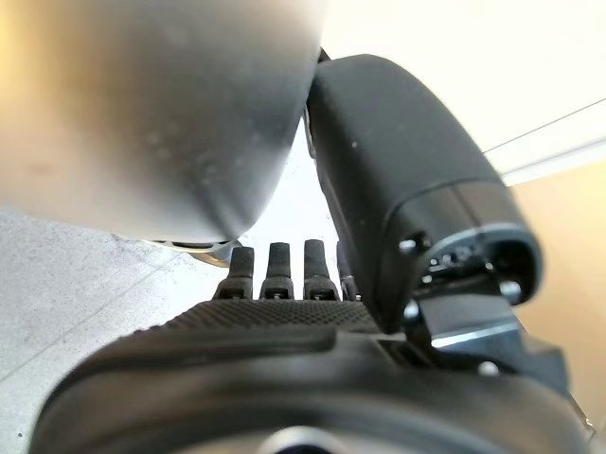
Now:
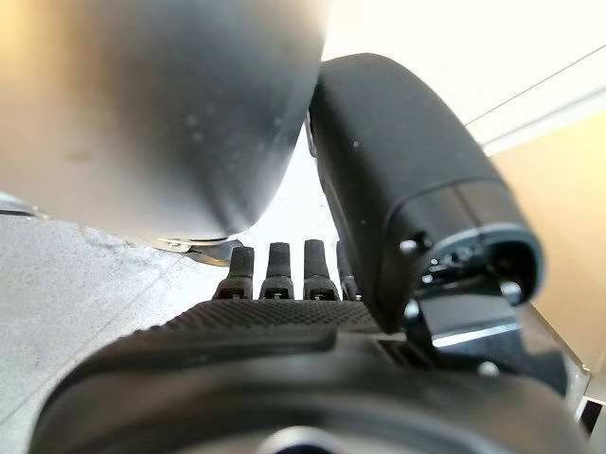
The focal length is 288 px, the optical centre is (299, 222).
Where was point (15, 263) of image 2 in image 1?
[21, 238]
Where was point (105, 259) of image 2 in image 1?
[107, 245]
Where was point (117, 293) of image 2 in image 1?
[114, 280]
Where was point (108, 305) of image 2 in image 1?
[103, 291]
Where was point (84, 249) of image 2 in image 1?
[88, 232]
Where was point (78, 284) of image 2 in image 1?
[77, 266]
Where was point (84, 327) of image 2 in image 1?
[77, 309]
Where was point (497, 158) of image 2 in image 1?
[513, 190]
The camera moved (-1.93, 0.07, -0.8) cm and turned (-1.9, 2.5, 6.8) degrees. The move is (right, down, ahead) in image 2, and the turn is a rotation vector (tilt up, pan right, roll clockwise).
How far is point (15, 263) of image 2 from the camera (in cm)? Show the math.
Match in image 1: (21, 238)
Lens distortion: small
With the camera's turn undone = (21, 238) rotated by (1.9, -2.5, -6.8) degrees = (0, 264)
Disparity in x = 0 − 15 = -15 px
Pixels from centre = 0 − 299 = -299 px
Depth = (focal length × move right − pixels from centre × move ahead) / disparity = (288 × (-1.93) − (-299) × (-0.8)) / (-15) = (-555.84 − 239.2) / (-15) = -795.04 / (-15) = 53.0 cm
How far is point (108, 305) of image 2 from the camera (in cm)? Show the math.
Match in image 1: (103, 291)
Lens distortion: small
With the camera's turn undone = (103, 291) rotated by (1.9, -2.5, -6.8) degrees = (95, 307)
Disparity in x = 95 − 108 = -13 px
Pixels from centre = 95 − 299 = -204 px
Depth = (focal length × move right − pixels from centre × move ahead) / disparity = (288 × (-1.93) − (-204) × (-0.8)) / (-13) = (-555.84 − 163.2) / (-13) = -719.04 / (-13) = 55.3 cm
